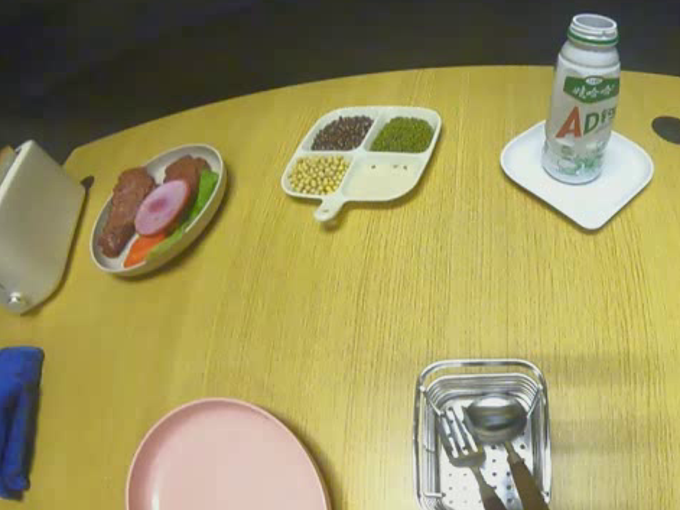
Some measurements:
Prompt: Say whether the spot at pixel [520, 16] is located less than 20 cm from the camera that shot this. Reply YES or NO.
Response: NO.

Prompt: distance the pink plate at [227, 509] and the spot at pixel [461, 364]
Round it.
Response: 25 cm.

Prompt: In three-dimensional space, how far apart are the spot at pixel [650, 500] and the spot at pixel [608, 127]? Round it.
Response: 36 cm.

